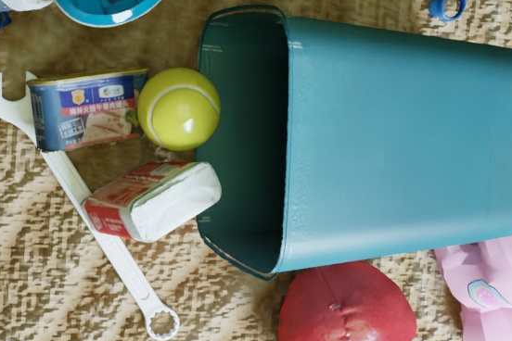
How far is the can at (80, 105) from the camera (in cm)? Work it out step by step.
Edges: (28, 91), (147, 79)
Physical span ≈ 9.7 cm
Apparent span = √((147 - 28)² + (91 - 79)²) = 120 px
Focal length ≈ 850 px
Depth = focal length × physical span / apparent span = 850 × 9.7 / 120 = 68.7 cm
